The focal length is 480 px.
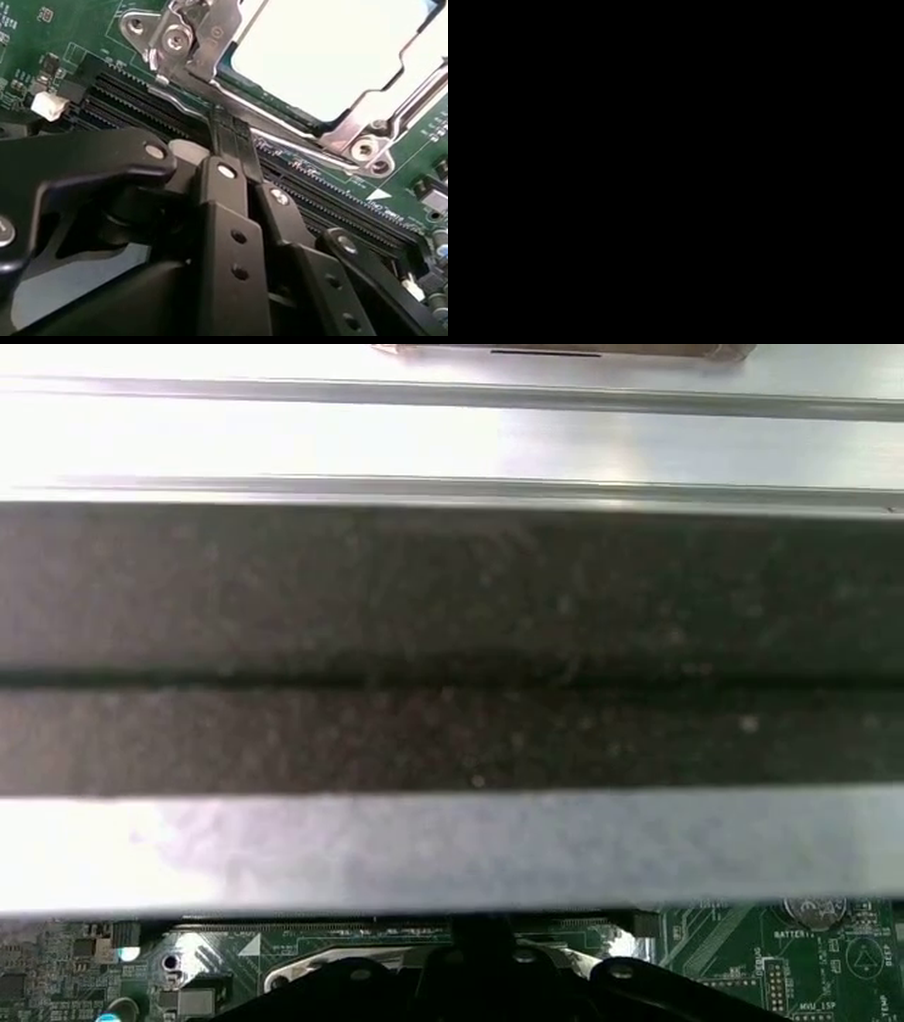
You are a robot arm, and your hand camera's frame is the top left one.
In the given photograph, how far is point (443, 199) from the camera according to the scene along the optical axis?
0.553 feet

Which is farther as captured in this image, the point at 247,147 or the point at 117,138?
the point at 247,147

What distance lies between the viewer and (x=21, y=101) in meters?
0.16

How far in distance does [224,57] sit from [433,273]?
106mm

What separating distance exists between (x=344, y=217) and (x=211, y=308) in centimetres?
11.8

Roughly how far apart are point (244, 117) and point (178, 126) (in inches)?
0.87

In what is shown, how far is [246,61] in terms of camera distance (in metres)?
0.14

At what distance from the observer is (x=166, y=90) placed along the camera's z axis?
15.5 cm

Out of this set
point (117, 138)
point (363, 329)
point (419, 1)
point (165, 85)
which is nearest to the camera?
point (363, 329)

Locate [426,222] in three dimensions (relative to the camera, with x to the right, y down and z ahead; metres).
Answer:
(0.075, 0.020, 0.184)

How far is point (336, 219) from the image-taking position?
0.599 feet

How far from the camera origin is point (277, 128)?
0.16m

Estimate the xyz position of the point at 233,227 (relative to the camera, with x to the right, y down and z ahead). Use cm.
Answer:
(0.2, 1.2, 9.6)

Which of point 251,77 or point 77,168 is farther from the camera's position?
point 251,77

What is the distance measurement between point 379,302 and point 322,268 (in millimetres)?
17

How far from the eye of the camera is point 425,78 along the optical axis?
144 mm

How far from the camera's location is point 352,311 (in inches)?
3.54

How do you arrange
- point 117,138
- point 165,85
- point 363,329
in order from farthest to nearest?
point 165,85 > point 117,138 > point 363,329

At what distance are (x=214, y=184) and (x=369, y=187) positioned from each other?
0.08m

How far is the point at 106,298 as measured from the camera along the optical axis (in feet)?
0.24

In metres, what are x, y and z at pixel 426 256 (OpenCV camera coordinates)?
(0.073, 0.032, 0.180)

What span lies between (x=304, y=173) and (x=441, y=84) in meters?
0.05

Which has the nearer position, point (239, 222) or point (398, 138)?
point (239, 222)
